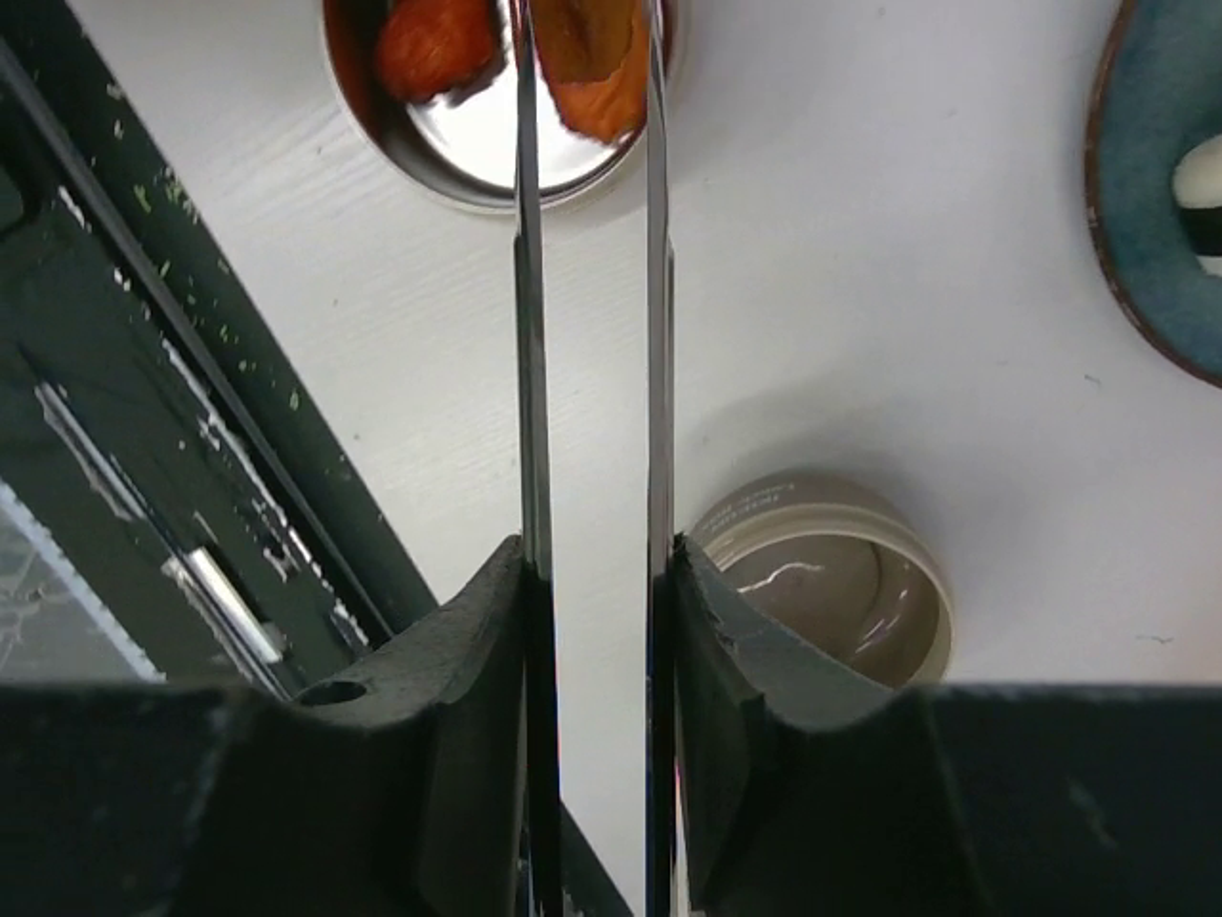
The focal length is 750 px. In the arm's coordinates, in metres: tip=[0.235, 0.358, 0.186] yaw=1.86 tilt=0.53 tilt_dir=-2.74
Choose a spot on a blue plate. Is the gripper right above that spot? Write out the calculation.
Blue plate: at (1156, 106)
Going straight down, the gripper lands at: (629, 354)
Gap right in the picture ~ 0.177 m
Gap up in the picture ~ 0.093 m
Picture right, in the arm's axes = (cos(yaw), sin(yaw)) = (cos(1.86), sin(1.86)) = (-0.285, 0.958)
Picture up, in the arm's axes = (-sin(yaw), cos(yaw)) = (-0.958, -0.285)
Move = gap right * picture right + gap up * picture up = 0.177 * (-0.285, 0.958) + 0.093 * (-0.958, -0.285) = (-0.140, 0.143) m
New position = tip + move = (0.235, 0.358) + (-0.140, 0.143) = (0.095, 0.501) m
Distance to move = sqrt((-0.140)**2 + 0.143**2) = 0.200 m
Lined up (within 0.02 m)? 0.200 >= 0.02, so no
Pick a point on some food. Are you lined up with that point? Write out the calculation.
Food: at (440, 46)
Going straight down, the gripper lands at: (629, 354)
Gap right in the picture ~ -0.061 m
Gap up in the picture ~ 0.109 m
Picture right, in the arm's axes = (cos(yaw), sin(yaw)) = (cos(1.86), sin(1.86)) = (-0.285, 0.958)
Picture up, in the arm's axes = (-sin(yaw), cos(yaw)) = (-0.958, -0.285)
Move = gap right * picture right + gap up * picture up = -0.061 * (-0.285, 0.958) + 0.109 * (-0.958, -0.285) = (-0.087, -0.090) m
New position = tip + move = (0.235, 0.358) + (-0.087, -0.090) = (0.148, 0.268) m
Distance to move = sqrt((-0.087)**2 + (-0.090)**2) = 0.125 m
Lined up (within 0.02 m)? 0.125 >= 0.02, so no
